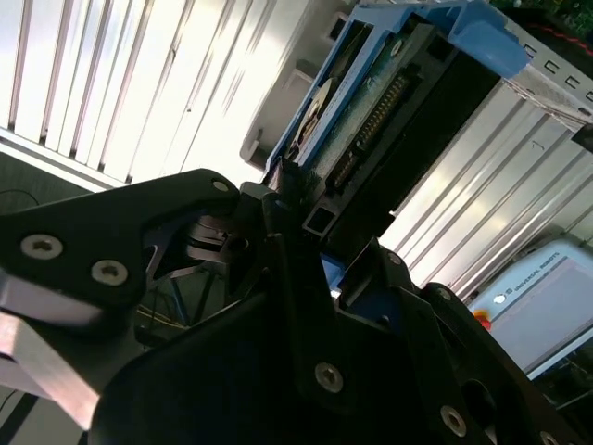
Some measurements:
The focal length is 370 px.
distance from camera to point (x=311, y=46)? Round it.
42 centimeters

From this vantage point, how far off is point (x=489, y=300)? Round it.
57 centimeters

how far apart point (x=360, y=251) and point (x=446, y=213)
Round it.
46 centimeters

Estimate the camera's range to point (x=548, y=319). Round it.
60 centimeters

